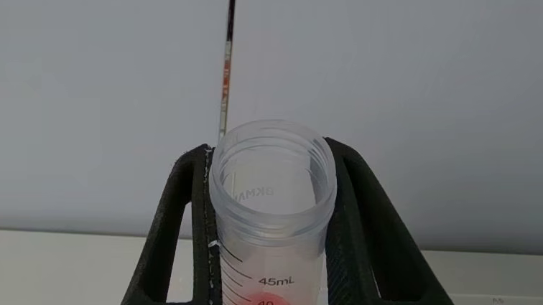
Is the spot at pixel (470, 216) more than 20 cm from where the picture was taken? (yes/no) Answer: yes
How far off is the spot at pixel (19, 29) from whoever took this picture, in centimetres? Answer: Roughly 26.1 cm.
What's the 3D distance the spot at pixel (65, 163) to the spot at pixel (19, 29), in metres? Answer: 0.097 m or so.
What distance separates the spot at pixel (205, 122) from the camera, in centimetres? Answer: I'd say 30.8 cm.
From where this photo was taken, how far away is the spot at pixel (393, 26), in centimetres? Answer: 28.4 cm.
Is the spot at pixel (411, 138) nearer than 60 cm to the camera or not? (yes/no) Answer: yes
